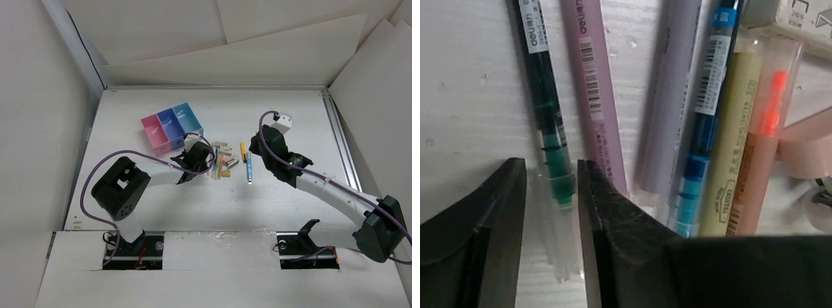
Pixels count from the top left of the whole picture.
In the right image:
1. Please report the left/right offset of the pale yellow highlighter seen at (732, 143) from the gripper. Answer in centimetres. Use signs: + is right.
7.0
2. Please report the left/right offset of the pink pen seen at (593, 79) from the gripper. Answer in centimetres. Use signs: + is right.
1.6
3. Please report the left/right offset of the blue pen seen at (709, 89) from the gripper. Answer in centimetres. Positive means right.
6.0
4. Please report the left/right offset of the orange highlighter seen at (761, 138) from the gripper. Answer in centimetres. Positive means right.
8.2
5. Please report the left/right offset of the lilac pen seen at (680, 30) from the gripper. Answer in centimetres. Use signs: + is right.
4.7
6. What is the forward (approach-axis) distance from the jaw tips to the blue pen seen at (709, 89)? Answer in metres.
0.027
